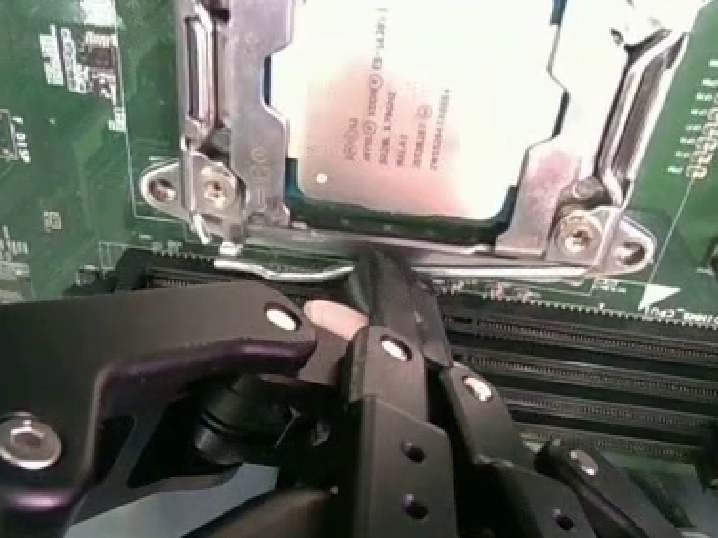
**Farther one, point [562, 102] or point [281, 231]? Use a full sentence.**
Comparing point [562, 102] with point [281, 231], the object at greater depth is point [281, 231].

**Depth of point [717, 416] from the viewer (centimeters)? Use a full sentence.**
The estimated depth of point [717, 416] from the camera is 17.0cm.

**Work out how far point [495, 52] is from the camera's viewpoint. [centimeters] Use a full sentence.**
Seen from the camera, point [495, 52] lies at a depth of 12.7cm.

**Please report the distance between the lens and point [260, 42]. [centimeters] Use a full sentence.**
The estimated depth of point [260, 42] from the camera is 13.0cm.

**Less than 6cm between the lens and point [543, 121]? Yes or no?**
no

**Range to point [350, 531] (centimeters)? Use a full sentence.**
From where the picture was taken, point [350, 531] is about 7.4cm away.

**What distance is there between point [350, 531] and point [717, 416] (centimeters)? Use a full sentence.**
Between point [350, 531] and point [717, 416], the distance is 12.6cm.

